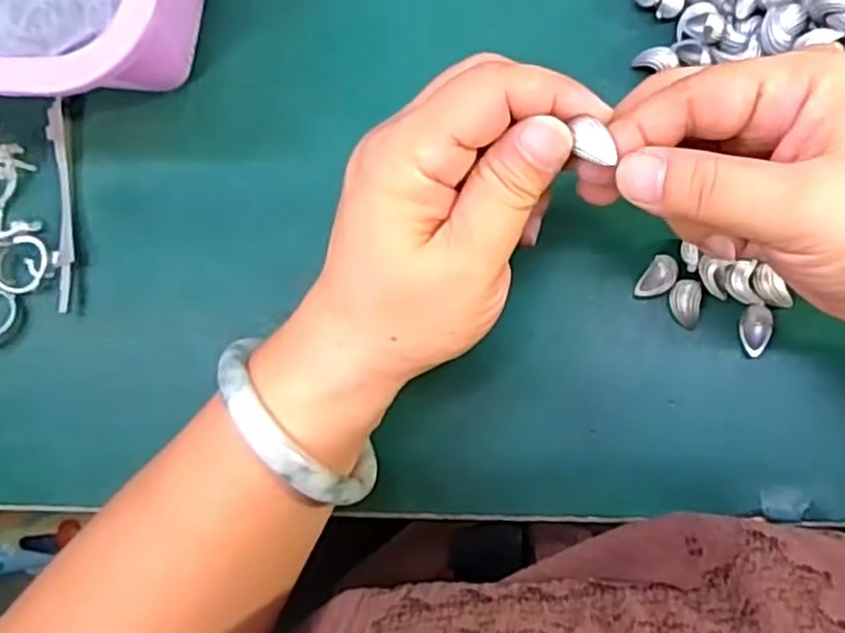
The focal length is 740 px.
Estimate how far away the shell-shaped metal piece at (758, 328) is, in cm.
29.4
